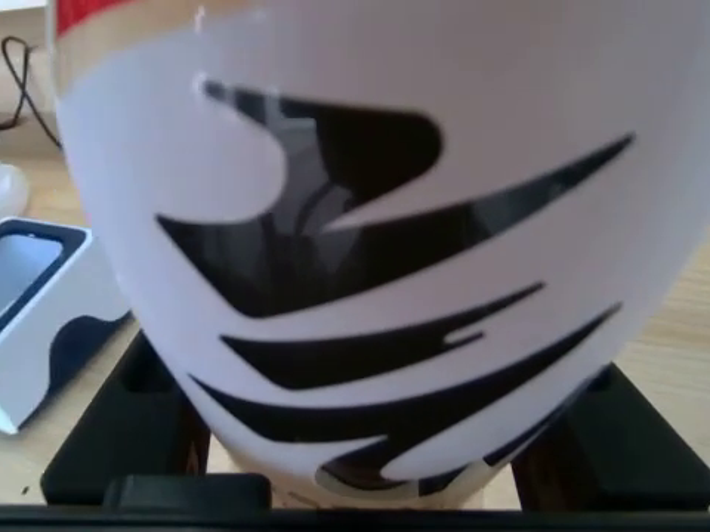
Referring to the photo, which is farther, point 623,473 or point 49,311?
point 49,311

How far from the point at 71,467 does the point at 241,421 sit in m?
0.024

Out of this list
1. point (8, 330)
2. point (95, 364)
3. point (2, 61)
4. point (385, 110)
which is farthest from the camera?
point (2, 61)

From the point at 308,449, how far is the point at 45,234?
0.963ft

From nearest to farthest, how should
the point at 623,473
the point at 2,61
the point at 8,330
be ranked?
the point at 623,473 < the point at 8,330 < the point at 2,61

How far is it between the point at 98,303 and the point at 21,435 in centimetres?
8.2

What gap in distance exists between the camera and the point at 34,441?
0.822ft

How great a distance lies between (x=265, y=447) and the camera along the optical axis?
0.232ft

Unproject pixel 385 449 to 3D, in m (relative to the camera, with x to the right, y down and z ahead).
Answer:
(0.004, 0.025, 0.067)

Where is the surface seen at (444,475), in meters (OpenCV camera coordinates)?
(0.013, 0.031, 0.074)

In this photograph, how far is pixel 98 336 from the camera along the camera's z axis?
29.4 cm

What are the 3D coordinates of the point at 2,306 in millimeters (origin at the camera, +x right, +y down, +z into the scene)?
(-190, 22, 249)

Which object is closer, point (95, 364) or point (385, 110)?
point (385, 110)

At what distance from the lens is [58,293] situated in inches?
10.27

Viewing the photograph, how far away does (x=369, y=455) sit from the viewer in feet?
0.223

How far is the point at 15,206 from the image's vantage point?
441mm

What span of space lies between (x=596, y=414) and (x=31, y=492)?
0.853 feet

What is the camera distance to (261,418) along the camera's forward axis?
0.066 meters

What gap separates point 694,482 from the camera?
0.068 metres

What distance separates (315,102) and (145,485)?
5.2 centimetres

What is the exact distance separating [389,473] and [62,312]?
259 millimetres

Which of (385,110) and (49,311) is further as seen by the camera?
(49,311)

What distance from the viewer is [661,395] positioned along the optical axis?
0.243 metres
